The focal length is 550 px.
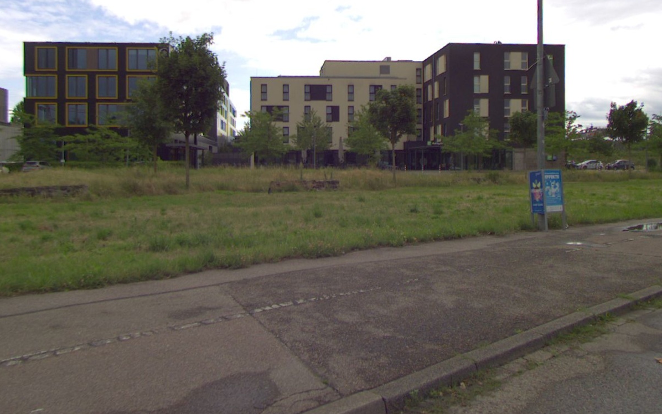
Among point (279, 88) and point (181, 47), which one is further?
point (279, 88)

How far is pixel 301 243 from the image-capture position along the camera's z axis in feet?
27.2

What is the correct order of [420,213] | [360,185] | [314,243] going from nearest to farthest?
[314,243] < [420,213] < [360,185]

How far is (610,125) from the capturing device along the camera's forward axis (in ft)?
144

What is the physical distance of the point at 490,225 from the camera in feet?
36.7

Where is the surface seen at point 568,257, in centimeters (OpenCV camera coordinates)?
(349, 70, 839)

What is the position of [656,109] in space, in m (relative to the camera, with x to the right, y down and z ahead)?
(24.62, -7.17, 42.70)

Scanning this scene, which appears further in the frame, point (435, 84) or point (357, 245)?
point (435, 84)

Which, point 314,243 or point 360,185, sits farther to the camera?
point 360,185

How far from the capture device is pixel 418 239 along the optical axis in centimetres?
981

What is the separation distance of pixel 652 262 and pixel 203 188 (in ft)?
59.6

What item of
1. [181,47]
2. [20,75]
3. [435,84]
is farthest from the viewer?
[435,84]

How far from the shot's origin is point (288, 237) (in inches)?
365

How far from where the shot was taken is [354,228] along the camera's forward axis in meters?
11.4

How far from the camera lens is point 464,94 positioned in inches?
2820

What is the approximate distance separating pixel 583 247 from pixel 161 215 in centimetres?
954

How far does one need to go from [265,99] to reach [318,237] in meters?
71.8

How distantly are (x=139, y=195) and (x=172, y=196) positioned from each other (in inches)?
66.6

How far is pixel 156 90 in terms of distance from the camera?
72.9 ft

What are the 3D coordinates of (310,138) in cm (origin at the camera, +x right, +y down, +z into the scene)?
(-249, -790, 6514)

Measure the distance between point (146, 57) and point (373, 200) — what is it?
1051 cm

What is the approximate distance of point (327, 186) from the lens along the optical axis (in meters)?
25.8

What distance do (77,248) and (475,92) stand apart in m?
68.8
